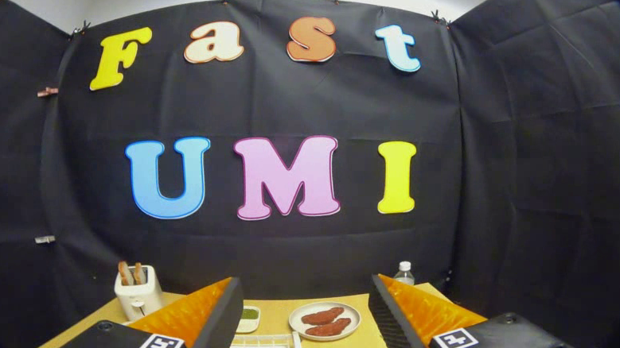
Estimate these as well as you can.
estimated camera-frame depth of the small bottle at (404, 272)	603 millimetres
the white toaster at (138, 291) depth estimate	499 millimetres
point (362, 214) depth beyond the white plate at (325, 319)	299 millimetres
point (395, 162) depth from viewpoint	956 millimetres
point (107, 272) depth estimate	730 millimetres
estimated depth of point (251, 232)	848 millimetres
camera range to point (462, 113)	1021 millimetres
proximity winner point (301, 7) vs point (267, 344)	Point (267, 344)
